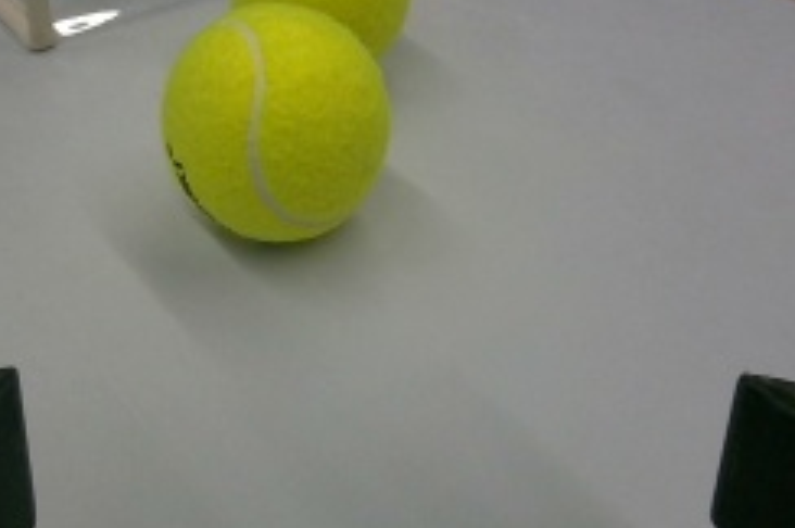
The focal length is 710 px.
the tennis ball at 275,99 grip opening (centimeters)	6.2
